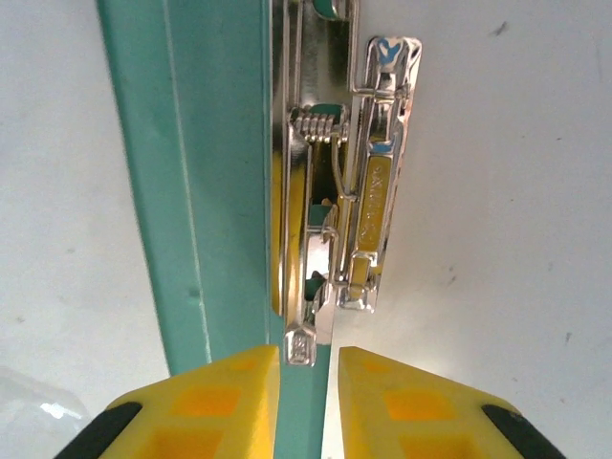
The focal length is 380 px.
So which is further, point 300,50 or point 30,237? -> point 30,237
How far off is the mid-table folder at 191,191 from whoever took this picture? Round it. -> about 9 cm
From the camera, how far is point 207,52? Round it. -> about 8 cm
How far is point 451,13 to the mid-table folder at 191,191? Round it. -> about 7 cm
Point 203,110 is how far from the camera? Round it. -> about 8 cm
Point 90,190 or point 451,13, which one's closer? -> point 451,13
